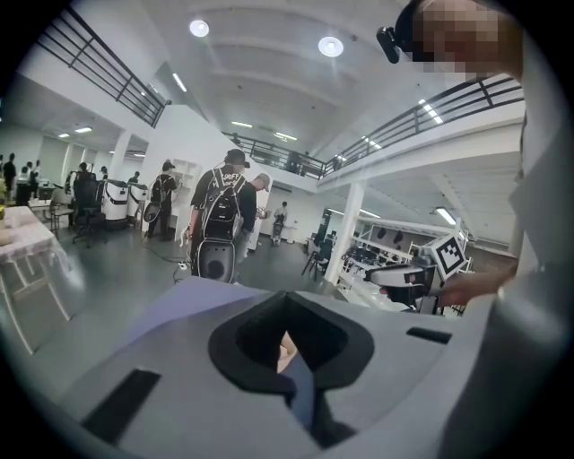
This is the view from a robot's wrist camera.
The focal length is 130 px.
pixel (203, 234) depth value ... 1.01 meters
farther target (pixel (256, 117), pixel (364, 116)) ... pixel (256, 117)
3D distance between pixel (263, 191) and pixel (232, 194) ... 2.37 meters
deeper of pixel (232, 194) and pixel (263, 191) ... pixel (263, 191)
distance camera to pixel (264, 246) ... 4.25 meters
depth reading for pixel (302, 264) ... 3.69 meters
